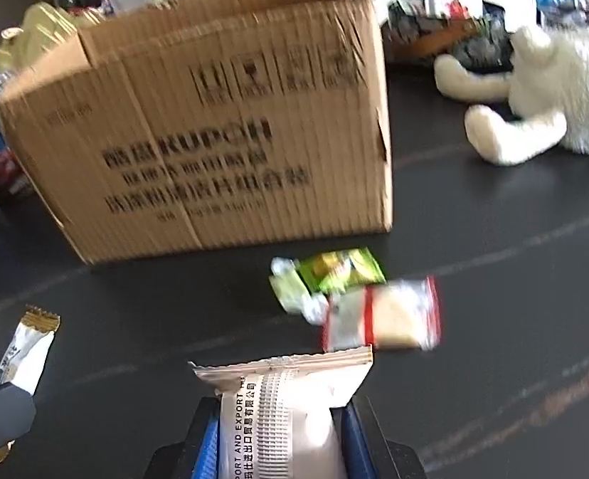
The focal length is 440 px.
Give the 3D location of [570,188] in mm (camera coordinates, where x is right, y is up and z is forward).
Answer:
(217, 46, 295)

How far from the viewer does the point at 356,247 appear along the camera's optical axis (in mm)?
283

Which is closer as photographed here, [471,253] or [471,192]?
[471,253]

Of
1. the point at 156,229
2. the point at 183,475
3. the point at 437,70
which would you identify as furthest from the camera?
the point at 437,70

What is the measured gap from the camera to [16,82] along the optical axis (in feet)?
0.80

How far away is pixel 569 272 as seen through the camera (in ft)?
0.78

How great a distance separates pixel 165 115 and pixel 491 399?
0.23 meters

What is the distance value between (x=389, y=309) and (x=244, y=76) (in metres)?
0.14

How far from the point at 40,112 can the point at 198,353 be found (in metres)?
0.17

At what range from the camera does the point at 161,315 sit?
0.880 feet

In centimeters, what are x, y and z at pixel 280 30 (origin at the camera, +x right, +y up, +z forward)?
(-0.6, 10.2, 19.6)

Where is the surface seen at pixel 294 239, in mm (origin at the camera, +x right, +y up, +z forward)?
(0, 0, 297)

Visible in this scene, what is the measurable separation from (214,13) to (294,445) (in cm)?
33.1

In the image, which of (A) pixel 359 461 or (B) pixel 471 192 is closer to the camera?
(A) pixel 359 461

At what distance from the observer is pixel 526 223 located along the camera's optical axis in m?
0.27

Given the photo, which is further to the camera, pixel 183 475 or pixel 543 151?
pixel 543 151

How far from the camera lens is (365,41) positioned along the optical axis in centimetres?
19.9

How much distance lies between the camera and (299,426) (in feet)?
0.32

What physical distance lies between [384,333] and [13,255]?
0.35m

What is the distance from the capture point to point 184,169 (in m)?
0.26

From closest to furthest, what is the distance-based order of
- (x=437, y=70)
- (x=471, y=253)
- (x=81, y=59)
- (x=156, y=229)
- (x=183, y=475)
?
(x=183, y=475) < (x=471, y=253) < (x=156, y=229) < (x=81, y=59) < (x=437, y=70)

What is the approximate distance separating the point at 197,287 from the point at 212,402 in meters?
0.18

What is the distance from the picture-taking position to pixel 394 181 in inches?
13.04
